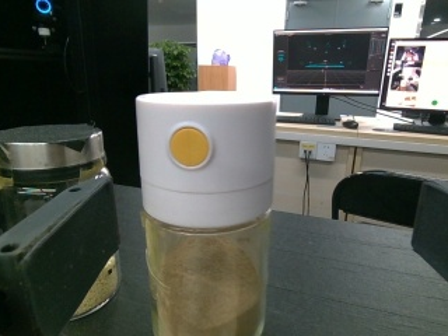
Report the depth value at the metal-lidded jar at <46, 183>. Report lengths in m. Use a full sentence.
From where the picture was taken, the metal-lidded jar at <46, 183> is about 0.15 m away.
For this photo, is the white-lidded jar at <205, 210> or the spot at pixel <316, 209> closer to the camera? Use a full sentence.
Of the white-lidded jar at <205, 210> and the spot at pixel <316, 209>, the lower depth value goes to the white-lidded jar at <205, 210>.
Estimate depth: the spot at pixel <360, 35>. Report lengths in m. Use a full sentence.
From the viewpoint of this photo, the spot at pixel <360, 35> is 1.54 m away.
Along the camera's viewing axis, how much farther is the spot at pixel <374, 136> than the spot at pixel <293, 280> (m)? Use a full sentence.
The depth offset of the spot at pixel <374, 136> relative to the spot at pixel <293, 280> is 1.13 m.
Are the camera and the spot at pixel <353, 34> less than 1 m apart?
No.
